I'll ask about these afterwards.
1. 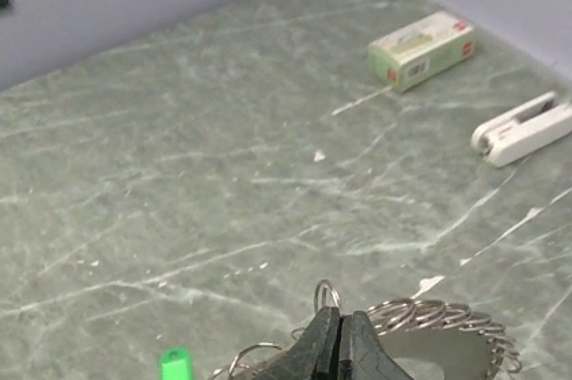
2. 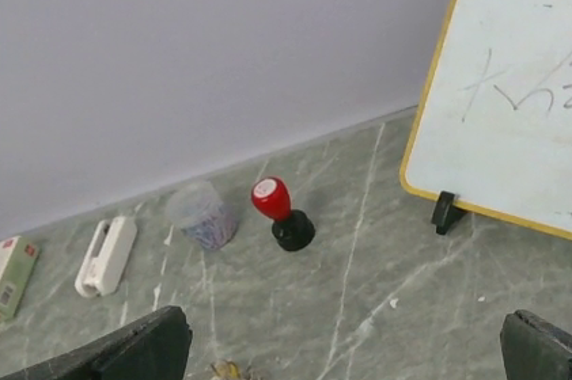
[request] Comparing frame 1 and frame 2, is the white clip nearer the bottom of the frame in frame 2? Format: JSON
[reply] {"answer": "yes"}
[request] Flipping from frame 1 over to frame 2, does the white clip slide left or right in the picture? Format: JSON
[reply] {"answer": "left"}
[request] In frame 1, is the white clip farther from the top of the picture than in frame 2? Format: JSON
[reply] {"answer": "no"}
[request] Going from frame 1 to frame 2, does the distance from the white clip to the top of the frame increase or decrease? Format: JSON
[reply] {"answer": "increase"}
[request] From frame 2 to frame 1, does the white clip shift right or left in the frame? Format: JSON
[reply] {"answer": "right"}
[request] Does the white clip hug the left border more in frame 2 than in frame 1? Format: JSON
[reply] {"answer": "yes"}
